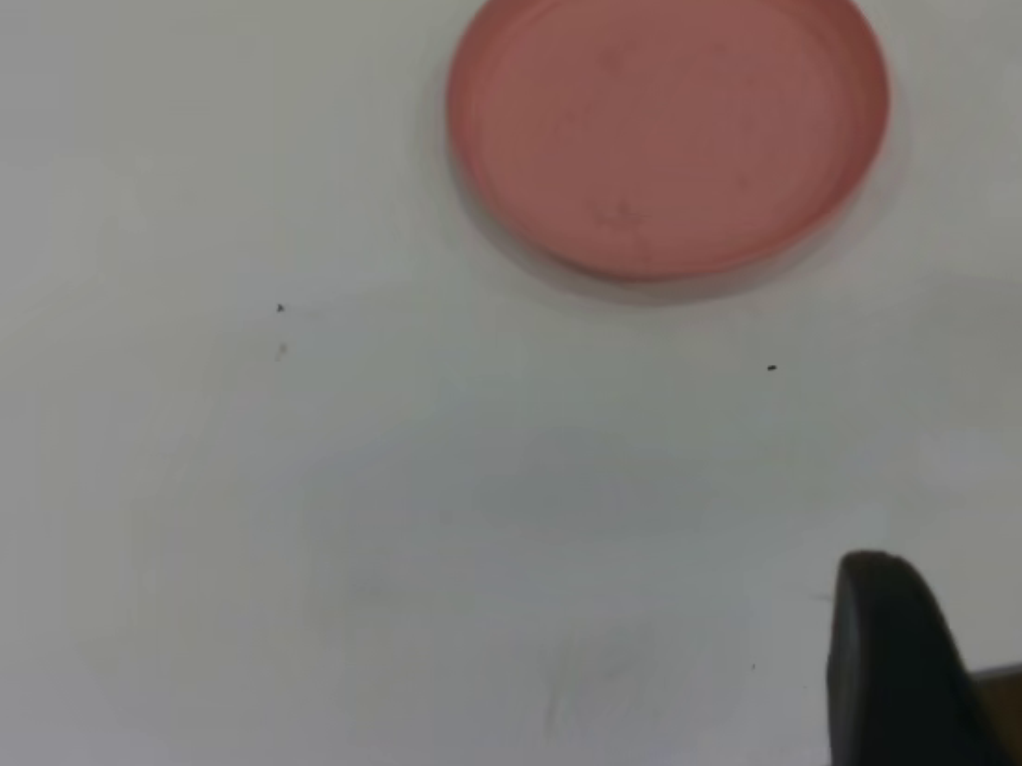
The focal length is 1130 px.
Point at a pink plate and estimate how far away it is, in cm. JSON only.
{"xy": [670, 93], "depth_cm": 52.5}
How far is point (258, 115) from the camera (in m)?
0.537
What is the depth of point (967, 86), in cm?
52.5
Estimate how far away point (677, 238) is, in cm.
49.0
